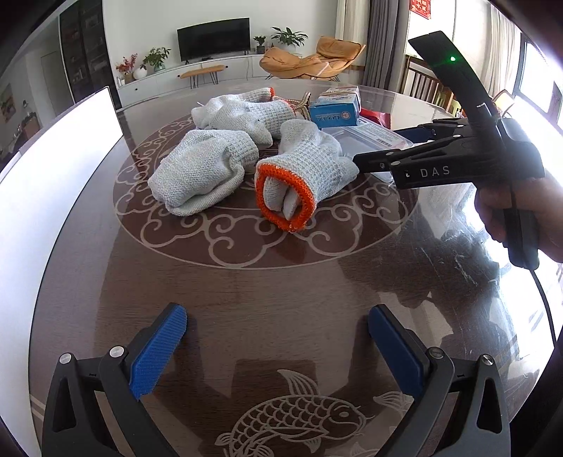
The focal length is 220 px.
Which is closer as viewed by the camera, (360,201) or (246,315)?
(246,315)

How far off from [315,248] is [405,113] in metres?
0.455

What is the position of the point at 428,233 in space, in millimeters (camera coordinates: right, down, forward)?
(135, -8, 158)

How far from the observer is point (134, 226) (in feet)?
0.532

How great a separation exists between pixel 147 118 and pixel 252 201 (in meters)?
0.361

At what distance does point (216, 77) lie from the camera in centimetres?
201.5

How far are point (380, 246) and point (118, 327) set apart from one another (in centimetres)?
19.7

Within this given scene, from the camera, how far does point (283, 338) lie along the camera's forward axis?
113 mm

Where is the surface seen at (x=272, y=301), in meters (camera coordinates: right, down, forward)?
(-0.002, 0.035, 0.126)

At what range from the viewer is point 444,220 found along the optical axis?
16.8cm

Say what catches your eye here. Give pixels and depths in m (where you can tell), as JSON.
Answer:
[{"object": "white container", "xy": [46, 197]}, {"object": "dark round table", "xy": [282, 281], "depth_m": 0.134}]

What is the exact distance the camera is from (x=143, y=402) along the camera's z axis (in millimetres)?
84

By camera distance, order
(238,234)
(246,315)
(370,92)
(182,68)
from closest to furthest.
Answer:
(246,315) < (238,234) < (370,92) < (182,68)

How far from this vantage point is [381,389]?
92 mm

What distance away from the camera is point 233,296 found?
128 mm

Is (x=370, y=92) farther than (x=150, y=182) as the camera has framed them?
Yes

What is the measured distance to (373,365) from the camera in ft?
0.332

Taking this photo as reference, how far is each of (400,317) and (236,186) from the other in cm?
15.3
